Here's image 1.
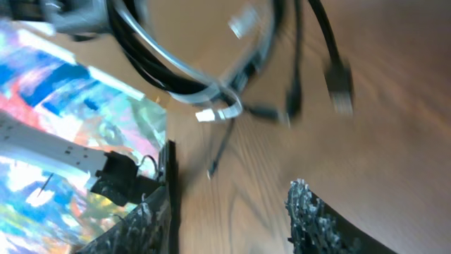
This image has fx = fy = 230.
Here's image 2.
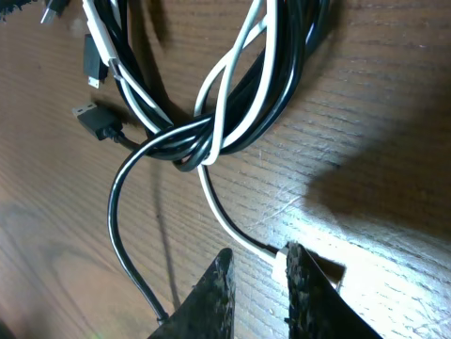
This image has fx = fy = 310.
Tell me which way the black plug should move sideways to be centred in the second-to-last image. left
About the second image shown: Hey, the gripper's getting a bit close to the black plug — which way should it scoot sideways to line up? left
